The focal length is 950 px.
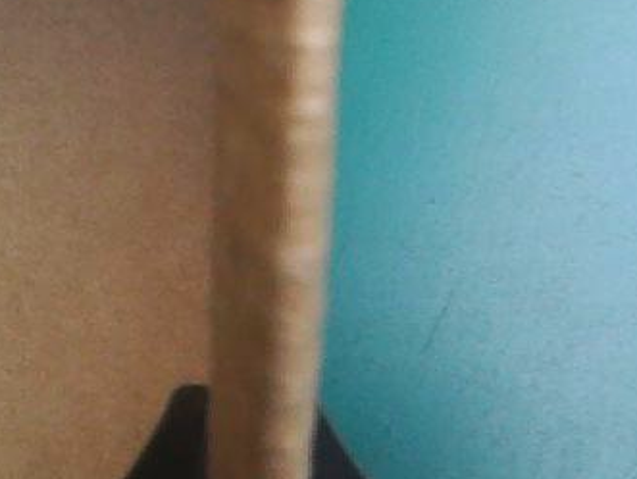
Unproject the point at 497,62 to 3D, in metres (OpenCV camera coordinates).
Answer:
(0.073, -0.073, 0.398)

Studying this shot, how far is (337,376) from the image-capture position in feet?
1.22

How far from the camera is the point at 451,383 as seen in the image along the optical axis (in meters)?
0.36

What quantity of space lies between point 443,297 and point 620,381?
0.07 metres

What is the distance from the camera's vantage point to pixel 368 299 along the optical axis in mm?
378

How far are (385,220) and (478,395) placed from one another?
0.08 m

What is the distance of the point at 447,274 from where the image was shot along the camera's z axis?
0.38 m

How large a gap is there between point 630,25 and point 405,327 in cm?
15.1

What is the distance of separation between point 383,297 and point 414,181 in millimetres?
49

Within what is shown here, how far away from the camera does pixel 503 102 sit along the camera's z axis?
15.44 inches

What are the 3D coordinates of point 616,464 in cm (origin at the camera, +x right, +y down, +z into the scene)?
(10.2, 7.7, 34.4)

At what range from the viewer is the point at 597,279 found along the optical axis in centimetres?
36.4

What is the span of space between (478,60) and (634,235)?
0.309 ft

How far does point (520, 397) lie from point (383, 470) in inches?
2.22

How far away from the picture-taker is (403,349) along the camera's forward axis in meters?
0.37

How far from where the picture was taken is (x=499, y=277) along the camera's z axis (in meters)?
0.37

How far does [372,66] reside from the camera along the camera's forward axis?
1.337 feet

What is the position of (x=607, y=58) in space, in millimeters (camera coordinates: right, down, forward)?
(114, -72, 390)
